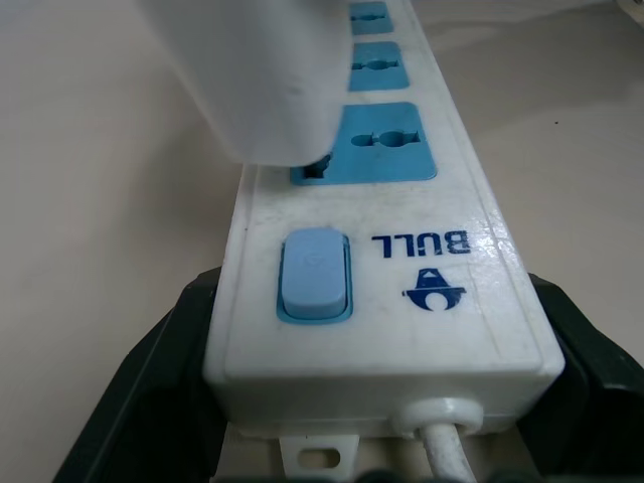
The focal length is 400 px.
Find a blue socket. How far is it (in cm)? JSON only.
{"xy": [387, 150], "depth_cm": 9.2}
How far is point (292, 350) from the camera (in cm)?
6.2
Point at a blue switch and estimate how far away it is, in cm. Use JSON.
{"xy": [316, 274], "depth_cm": 6.8}
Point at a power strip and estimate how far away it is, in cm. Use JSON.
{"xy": [371, 272], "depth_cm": 6.9}
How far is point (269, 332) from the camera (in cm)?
6.4
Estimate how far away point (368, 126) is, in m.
0.099
